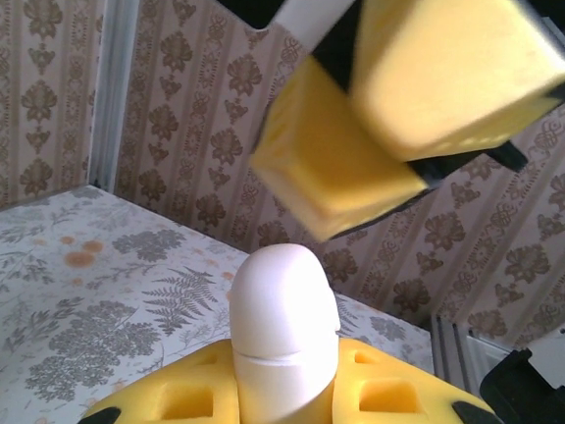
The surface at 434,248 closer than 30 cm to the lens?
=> no
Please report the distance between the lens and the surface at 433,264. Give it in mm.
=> 677 mm
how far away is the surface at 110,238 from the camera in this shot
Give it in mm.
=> 618 mm
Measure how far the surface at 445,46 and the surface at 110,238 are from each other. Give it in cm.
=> 63.7 cm
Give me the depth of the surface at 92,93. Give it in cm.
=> 73.6 cm
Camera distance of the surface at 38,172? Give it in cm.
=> 68.2 cm
